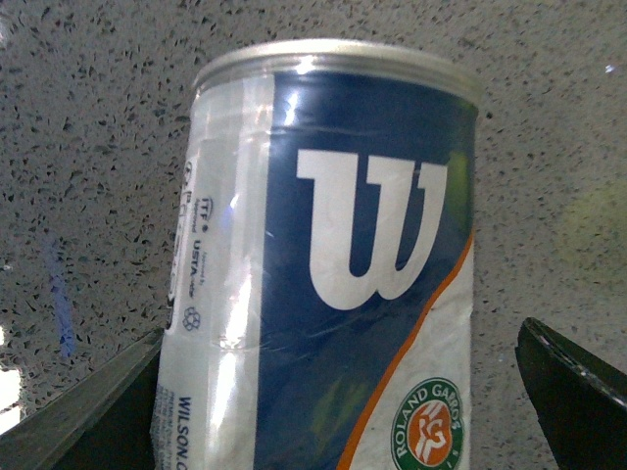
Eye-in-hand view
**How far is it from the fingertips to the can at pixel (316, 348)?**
around 0.032 m

